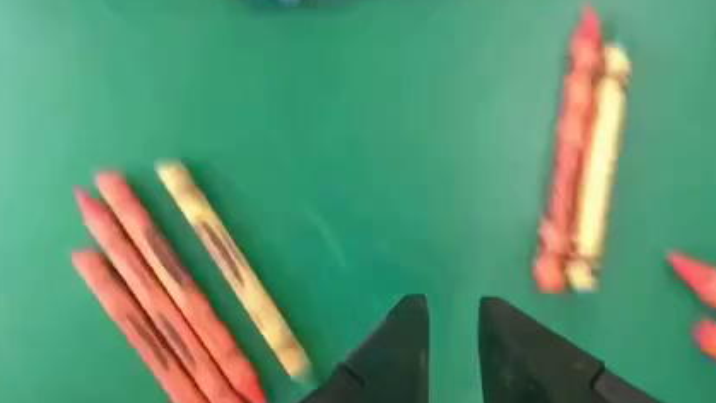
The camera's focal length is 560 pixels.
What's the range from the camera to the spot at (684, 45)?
0.179 metres
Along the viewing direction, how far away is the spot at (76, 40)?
0.195 metres
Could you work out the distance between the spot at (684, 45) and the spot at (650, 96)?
0.021 metres
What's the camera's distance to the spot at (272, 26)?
0.190 metres
